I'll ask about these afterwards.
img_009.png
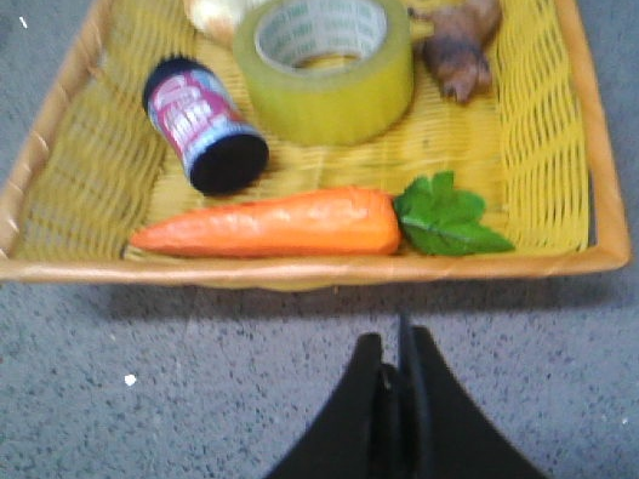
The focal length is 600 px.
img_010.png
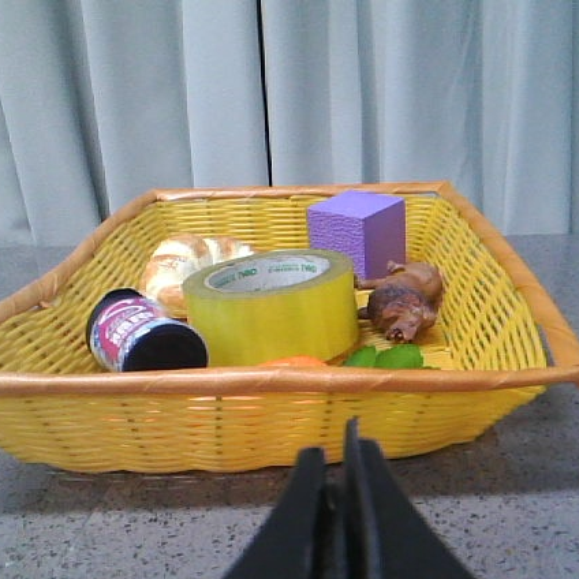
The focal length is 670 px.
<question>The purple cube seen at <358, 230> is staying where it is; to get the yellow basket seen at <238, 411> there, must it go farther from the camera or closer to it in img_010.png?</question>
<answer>farther</answer>
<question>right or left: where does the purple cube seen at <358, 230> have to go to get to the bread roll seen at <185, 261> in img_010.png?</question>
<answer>left</answer>
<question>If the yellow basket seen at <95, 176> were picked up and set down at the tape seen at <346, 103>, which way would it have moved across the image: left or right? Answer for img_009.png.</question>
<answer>right</answer>
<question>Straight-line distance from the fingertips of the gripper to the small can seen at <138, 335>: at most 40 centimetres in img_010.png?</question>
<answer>yep</answer>
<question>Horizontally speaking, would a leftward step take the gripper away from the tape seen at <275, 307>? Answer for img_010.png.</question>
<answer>nope</answer>
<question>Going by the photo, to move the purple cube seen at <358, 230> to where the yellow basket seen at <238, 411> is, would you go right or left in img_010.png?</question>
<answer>left</answer>
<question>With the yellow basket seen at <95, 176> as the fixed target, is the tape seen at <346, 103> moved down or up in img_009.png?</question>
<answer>down</answer>
